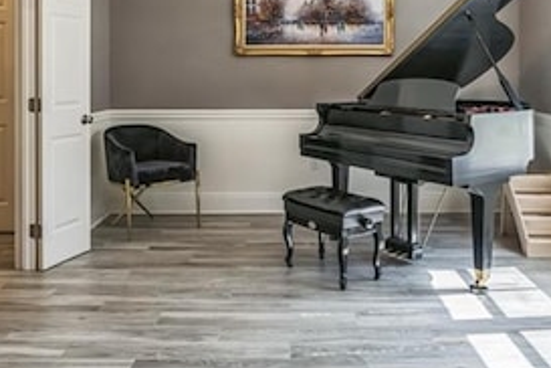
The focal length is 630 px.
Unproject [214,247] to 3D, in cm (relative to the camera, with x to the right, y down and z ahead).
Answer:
(-43, 44, 461)

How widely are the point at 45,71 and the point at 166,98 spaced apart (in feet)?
5.45

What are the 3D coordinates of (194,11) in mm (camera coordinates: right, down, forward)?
(-708, -1528, 5410)

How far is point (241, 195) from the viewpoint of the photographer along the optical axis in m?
5.66

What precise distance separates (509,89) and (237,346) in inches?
79.6

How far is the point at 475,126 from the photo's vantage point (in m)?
3.38

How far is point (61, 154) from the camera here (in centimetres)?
422

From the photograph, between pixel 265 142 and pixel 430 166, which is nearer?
pixel 430 166

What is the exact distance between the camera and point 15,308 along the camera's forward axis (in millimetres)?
3487

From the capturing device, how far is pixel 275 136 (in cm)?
558

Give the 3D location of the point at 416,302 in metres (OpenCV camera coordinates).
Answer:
(0.77, 0.63, 3.48)

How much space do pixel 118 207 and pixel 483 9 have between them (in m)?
3.60

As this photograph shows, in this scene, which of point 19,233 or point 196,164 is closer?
point 19,233

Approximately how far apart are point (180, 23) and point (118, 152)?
4.42 feet

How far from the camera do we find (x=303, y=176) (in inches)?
221

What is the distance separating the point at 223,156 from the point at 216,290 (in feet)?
6.83

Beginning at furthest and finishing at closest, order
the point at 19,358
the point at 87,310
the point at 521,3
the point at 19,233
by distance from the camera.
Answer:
1. the point at 521,3
2. the point at 19,233
3. the point at 87,310
4. the point at 19,358

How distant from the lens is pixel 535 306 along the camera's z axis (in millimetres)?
3388

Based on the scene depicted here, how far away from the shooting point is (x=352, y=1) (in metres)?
5.31

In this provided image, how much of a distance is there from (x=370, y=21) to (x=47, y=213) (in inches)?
120

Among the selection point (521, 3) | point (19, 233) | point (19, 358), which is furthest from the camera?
point (521, 3)

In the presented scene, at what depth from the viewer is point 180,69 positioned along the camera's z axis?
551 cm

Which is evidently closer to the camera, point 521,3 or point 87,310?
point 87,310
